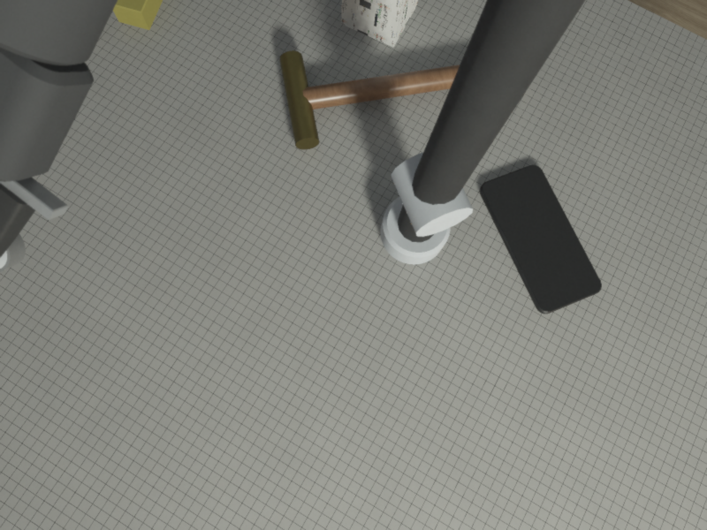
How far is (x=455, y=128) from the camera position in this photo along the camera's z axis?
348 millimetres

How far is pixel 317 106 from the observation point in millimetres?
615

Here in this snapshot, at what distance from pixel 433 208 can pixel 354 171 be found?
0.584 ft

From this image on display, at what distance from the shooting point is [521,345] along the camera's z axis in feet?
1.869

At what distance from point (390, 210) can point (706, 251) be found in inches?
14.04

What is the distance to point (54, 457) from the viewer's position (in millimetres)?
523

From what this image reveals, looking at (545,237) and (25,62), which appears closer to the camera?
(25,62)

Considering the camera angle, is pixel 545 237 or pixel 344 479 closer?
pixel 344 479

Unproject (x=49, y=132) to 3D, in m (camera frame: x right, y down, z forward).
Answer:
(-0.131, -0.058, 0.238)

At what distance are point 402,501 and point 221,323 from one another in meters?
0.249

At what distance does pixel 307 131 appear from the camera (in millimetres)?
593

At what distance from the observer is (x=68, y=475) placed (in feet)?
1.703

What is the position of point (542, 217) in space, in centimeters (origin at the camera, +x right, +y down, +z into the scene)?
(20.6, -5.2, 59.9)

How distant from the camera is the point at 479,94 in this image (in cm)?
30.7

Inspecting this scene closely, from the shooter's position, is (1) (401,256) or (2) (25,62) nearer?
(2) (25,62)

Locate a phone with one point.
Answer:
(540, 239)

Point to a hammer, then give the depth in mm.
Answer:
(347, 93), 611 mm

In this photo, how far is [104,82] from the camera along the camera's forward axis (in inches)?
24.69

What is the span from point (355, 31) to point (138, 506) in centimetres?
56.6
